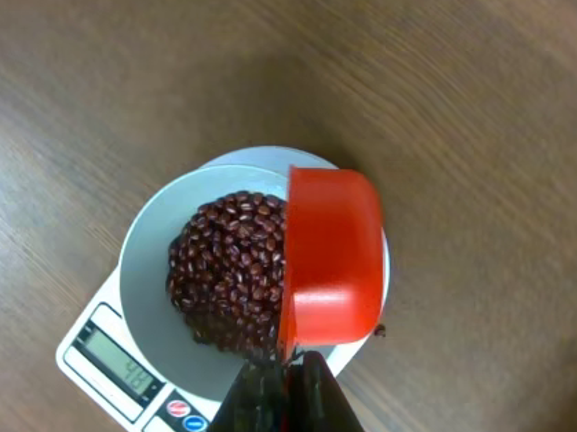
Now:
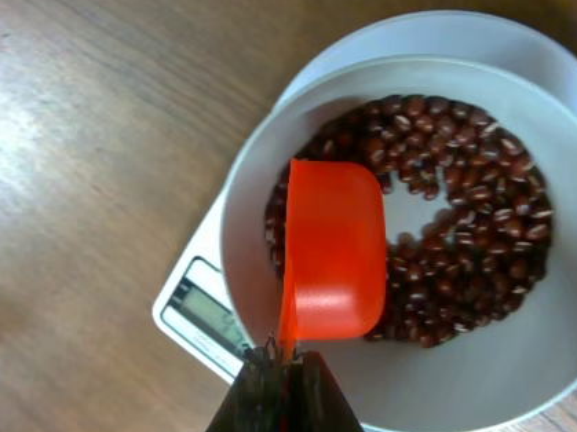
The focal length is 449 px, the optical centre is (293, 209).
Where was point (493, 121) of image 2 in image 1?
hidden
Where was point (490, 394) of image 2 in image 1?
hidden
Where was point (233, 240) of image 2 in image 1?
[130, 269]
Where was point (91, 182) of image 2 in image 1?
[23, 246]
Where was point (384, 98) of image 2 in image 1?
[237, 192]
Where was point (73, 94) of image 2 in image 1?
[23, 179]
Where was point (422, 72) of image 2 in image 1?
[249, 175]
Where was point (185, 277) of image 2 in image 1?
[90, 319]
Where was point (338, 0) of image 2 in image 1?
[221, 135]
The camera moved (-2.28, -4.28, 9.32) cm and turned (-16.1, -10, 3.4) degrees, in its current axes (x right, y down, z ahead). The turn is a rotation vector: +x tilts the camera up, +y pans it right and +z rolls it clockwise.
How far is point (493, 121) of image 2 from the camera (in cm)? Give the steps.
In image 1: hidden, so can't triangulate
Depth ≈ 14.9 cm
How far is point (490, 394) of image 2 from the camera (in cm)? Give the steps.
In image 1: hidden, so can't triangulate
Depth ≈ 14.6 cm
